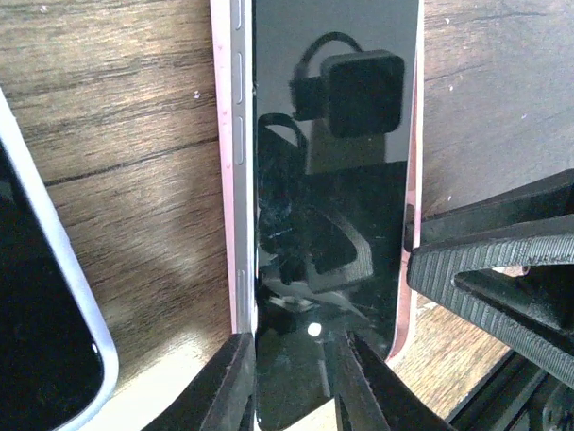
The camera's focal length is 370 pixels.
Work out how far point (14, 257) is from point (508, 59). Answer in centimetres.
22.1 centimetres
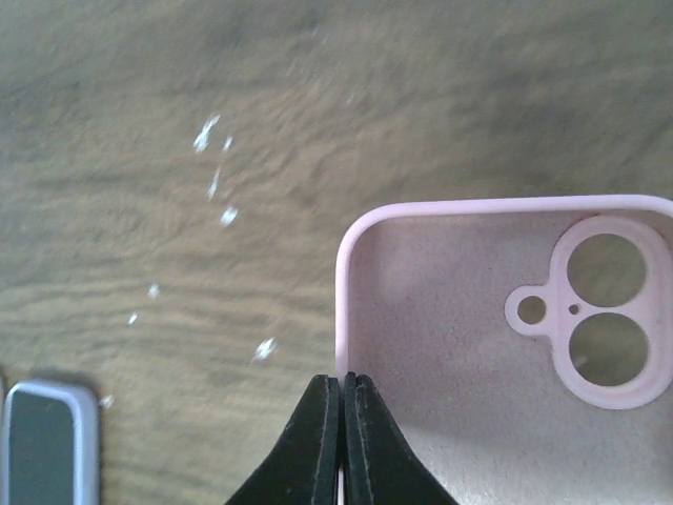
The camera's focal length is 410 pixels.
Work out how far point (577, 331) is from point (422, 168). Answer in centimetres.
8.0 centimetres
